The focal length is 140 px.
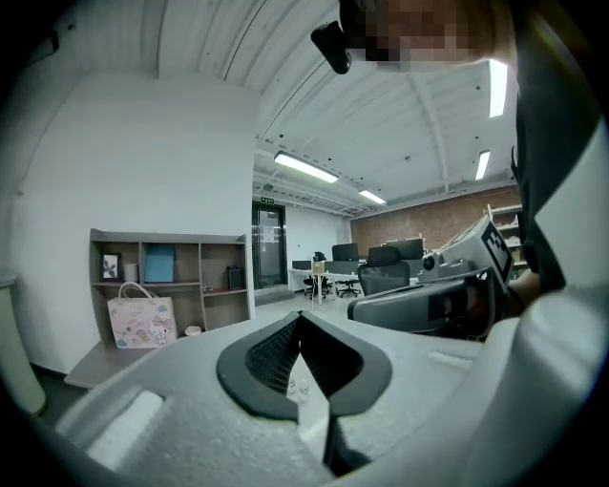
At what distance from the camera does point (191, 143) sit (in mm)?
705

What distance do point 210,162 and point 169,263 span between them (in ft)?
2.277

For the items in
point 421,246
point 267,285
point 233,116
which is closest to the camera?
point 233,116

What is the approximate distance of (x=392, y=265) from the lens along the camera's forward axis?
1.182m

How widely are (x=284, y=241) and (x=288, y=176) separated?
1.844m

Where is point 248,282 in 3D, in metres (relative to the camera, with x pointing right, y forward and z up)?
(-0.336, 0.818, -0.234)

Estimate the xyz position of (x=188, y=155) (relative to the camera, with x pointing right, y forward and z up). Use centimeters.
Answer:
(-76.4, 70.0, 58.6)

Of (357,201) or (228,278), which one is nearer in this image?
(228,278)

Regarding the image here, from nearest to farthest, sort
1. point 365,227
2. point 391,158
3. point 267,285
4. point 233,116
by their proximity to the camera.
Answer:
point 233,116 → point 391,158 → point 267,285 → point 365,227

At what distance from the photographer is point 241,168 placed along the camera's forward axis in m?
0.939

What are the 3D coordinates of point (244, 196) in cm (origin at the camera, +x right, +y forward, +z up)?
(-42.1, 94.4, 33.5)

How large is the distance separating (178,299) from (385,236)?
535.5 cm

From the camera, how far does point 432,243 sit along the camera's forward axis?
3.498 m

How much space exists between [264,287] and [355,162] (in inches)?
143.38

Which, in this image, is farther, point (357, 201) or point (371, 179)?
point (357, 201)

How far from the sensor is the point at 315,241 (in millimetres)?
4738

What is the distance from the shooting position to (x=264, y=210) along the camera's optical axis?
12.895ft

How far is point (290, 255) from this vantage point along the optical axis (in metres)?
4.160

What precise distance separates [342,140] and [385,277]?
6.795 ft

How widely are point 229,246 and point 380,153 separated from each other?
110.78 inches

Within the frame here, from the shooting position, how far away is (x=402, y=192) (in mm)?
3771

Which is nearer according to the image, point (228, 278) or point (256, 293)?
point (228, 278)

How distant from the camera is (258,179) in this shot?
2.692 meters
